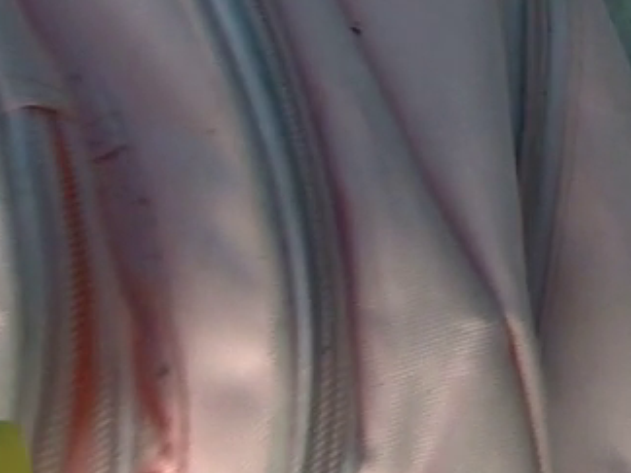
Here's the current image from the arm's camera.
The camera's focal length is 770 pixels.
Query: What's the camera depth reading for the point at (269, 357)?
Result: Maybe 132 millimeters.
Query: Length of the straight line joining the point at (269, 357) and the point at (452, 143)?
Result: It's about 52 millimeters.
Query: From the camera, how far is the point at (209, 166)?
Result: Roughly 138 millimeters.
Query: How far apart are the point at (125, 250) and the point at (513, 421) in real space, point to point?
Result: ~75 millimeters
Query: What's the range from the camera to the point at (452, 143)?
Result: About 143 millimeters.
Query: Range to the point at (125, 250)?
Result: Maybe 138 millimeters.
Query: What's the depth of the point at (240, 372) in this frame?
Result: It's roughly 133 millimeters from the lens.
